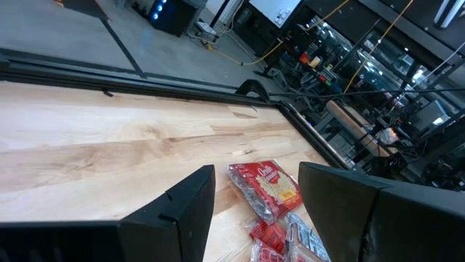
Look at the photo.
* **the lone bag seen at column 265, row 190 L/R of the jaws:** right
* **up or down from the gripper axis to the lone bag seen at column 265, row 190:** down
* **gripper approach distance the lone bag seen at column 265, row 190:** 22.9 cm
